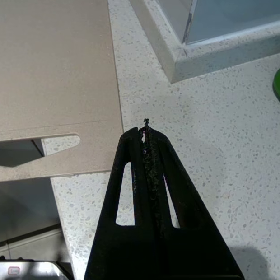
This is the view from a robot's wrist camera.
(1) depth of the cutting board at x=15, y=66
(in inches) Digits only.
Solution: 14.9
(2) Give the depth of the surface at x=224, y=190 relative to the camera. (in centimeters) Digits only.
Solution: 32.8
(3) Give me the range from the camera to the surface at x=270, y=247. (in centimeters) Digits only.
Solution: 30.4
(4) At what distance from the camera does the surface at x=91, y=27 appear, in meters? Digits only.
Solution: 0.415
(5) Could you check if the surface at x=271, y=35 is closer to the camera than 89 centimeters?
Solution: Yes
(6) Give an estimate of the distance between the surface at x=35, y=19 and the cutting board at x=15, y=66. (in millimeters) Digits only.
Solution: 87
